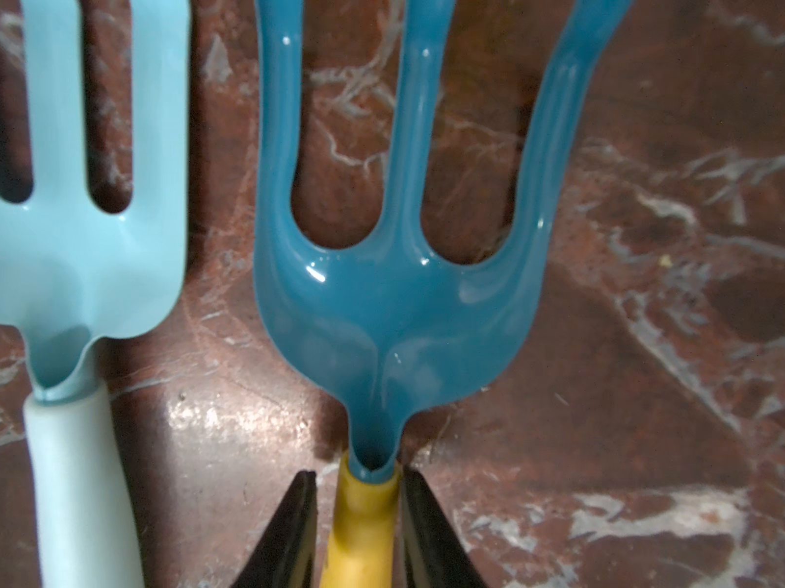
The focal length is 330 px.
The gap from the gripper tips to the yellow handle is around 1.5 cm.
